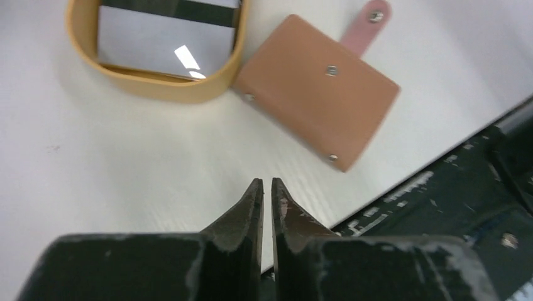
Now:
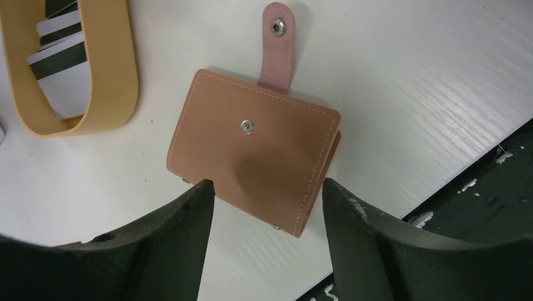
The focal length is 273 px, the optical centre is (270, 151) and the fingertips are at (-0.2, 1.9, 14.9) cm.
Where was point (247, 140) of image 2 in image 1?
[330, 80]
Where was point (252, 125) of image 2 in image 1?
[336, 71]
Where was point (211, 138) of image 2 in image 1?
[296, 67]
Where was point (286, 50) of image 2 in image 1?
[371, 33]
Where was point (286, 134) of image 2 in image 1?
[361, 87]
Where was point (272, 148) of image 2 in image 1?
[349, 93]
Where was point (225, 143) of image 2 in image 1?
[309, 76]
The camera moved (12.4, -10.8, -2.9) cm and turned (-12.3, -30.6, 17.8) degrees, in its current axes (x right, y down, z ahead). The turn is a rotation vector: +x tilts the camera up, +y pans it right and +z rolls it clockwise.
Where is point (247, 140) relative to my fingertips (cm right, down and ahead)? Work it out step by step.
Match in image 1: (330, 80)
Lens distortion: small
Corrected for the turn = (330, 80) rotated by (12.3, 30.6, -17.8) degrees = (488, -75)
Shift in x = 488 - 247 = 241 px
Pixels from centre = 488 - 270 = 218 px
Depth = (focal length * move right - pixels from centre * move ahead) / shift = (273 * 12.4 - 218 * (-2.9)) / 241 = (3385.2 - (-632.2)) / 241 = 4017.4 / 241 = 16.7 cm
Right of the camera = (x - centre x) * depth / focal length = (247 - 270) * 16.7 / 273 = -1.4 cm
Down from the camera = (y - centre y) * depth / focal length = (140 - 151) * 16.7 / 273 = -0.7 cm
Offset = (right, down, depth) - fingertips = (-1.4, -0.7, 16.7) - (-0.2, 1.9, 14.9) = (-1.2, -2.6, 1.8) cm
Between the fingers? no
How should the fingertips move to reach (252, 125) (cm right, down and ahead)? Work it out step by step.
Match in image 1: (336, 71)
Lens distortion: small
Corrected for the turn = (336, 71) rotated by (12.3, 30.6, -17.8) degrees = (496, -95)
Shift in x = 496 - 252 = 244 px
Pixels from centre = 496 - 270 = 226 px
Depth = (focal length * move right - pixels from centre * move ahead) / shift = (273 * 12.4 - 226 * (-2.9)) / 244 = (3385.2 - (-655.4)) / 244 = 4040.6 / 244 = 16.6 cm
Right of the camera = (x - centre x) * depth / focal length = (252 - 270) * 16.6 / 273 = -1.1 cm
Down from the camera = (y - centre y) * depth / focal length = (125 - 151) * 16.6 / 273 = -1.6 cm
Offset = (right, down, depth) - fingertips = (-1.1, -1.6, 16.6) - (-0.2, 1.9, 14.9) = (-0.9, -3.5, 1.7) cm
Between the fingers? no
